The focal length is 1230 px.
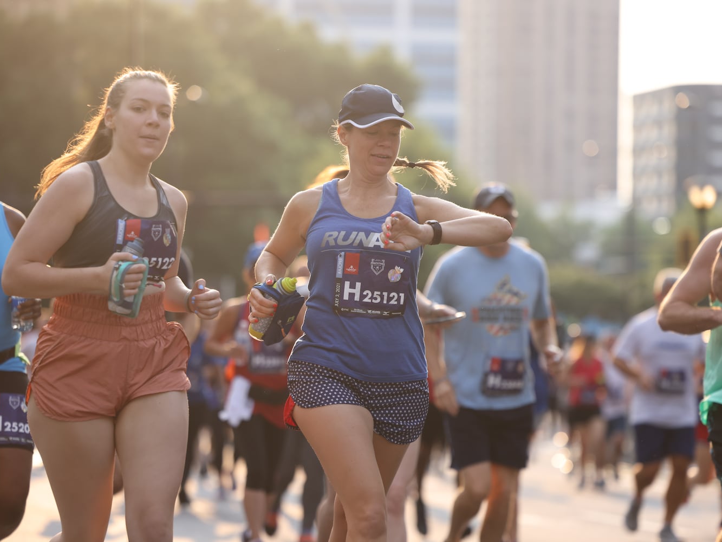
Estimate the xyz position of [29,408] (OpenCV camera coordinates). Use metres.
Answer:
(-1.33, 0.55, 4.90)

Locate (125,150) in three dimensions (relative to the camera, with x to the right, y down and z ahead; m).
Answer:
(-0.96, -0.49, 4.99)

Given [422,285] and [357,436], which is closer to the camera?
[357,436]

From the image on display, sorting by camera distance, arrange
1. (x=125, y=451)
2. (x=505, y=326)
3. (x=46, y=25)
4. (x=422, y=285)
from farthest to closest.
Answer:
(x=422, y=285) → (x=46, y=25) → (x=505, y=326) → (x=125, y=451)

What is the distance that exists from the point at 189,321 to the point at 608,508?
10.1 metres

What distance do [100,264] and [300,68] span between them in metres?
57.2

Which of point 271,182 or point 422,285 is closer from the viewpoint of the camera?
point 271,182

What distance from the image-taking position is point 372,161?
5.20 m

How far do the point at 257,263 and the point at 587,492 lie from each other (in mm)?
13088

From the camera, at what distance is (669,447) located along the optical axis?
11496 mm

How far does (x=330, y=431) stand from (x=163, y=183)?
1.31m

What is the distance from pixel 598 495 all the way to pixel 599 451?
5.24 feet

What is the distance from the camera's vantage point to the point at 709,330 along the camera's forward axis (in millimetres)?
5734

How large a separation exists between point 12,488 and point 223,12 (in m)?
56.5

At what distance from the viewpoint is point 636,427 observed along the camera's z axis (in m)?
11.8

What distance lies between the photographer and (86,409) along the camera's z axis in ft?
15.6

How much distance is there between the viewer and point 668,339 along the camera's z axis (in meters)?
11.9

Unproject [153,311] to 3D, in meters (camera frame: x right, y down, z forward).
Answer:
(-0.85, 0.17, 5.00)

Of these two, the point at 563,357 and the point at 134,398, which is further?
the point at 563,357

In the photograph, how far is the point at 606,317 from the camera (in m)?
42.9

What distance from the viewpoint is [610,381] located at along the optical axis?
19334 mm

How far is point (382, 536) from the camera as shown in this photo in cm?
484

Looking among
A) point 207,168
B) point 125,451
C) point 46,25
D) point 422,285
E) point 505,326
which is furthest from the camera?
point 422,285
